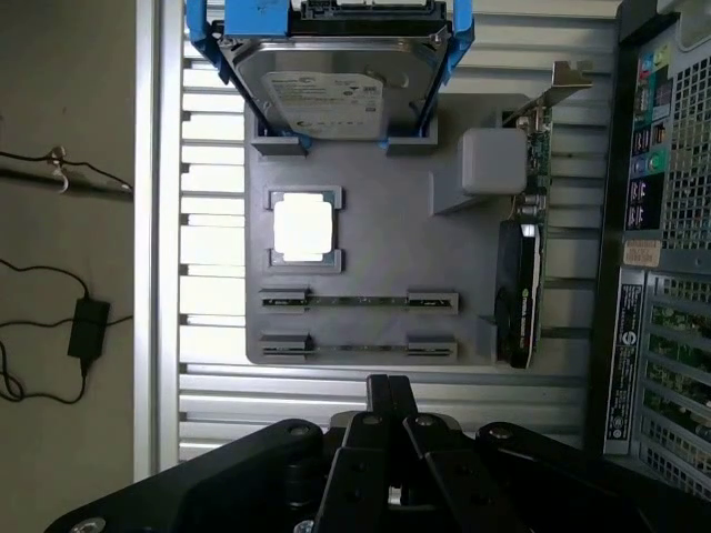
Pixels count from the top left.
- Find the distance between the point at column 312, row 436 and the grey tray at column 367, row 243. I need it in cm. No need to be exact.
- 24 centimetres.
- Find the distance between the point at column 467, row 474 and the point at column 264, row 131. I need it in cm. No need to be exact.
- 28 centimetres.
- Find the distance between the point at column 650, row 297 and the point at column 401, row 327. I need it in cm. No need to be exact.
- 18 centimetres.
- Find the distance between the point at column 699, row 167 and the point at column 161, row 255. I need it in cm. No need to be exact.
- 37 centimetres.
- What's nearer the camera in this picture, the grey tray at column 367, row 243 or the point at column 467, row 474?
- The point at column 467, row 474.
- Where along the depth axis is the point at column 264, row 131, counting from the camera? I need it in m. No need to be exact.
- 0.31 metres.
